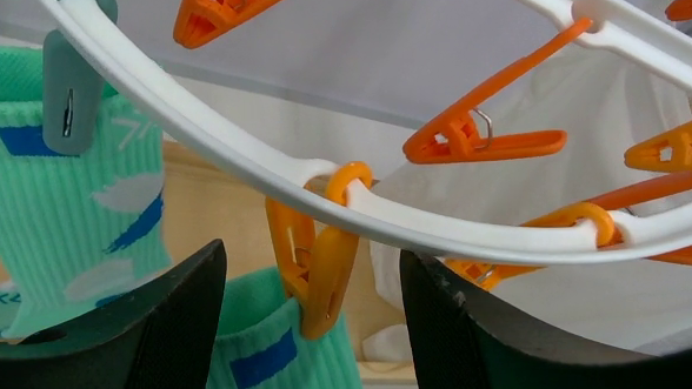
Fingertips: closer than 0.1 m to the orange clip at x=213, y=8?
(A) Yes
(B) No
(A)
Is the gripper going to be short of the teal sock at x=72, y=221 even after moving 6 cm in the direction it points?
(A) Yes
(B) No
(B)
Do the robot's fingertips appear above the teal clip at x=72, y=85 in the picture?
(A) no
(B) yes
(A)
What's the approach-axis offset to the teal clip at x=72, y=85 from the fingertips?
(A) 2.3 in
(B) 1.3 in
(B)
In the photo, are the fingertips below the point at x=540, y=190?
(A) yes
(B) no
(A)
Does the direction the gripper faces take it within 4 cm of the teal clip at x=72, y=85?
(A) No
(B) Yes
(A)
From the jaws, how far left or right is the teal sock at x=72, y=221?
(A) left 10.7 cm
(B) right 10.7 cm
(A)
